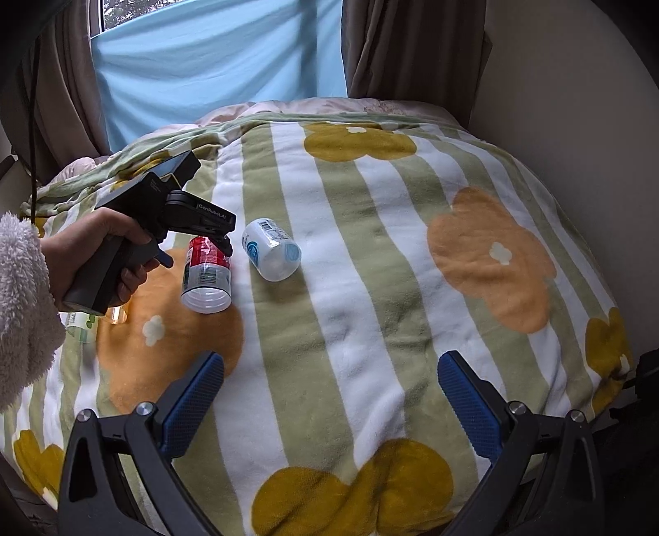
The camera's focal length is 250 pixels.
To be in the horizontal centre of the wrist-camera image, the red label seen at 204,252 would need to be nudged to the right.
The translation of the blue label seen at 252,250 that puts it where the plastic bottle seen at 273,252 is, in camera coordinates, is 2.9 centimetres right, 0.4 centimetres down and 1.1 centimetres back.
